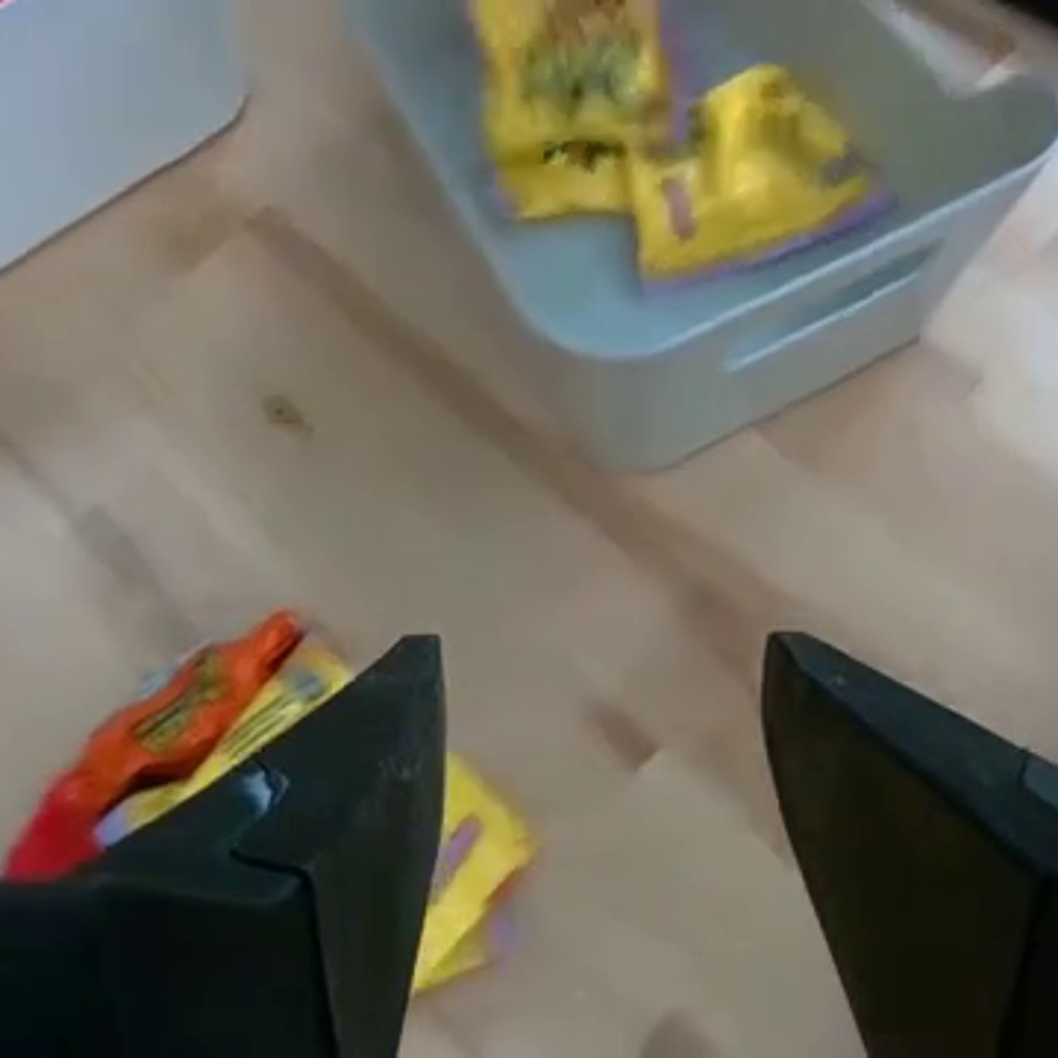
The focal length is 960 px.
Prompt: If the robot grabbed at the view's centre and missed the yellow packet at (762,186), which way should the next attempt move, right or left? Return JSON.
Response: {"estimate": "right"}

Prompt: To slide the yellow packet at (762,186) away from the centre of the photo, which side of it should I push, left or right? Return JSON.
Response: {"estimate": "left"}

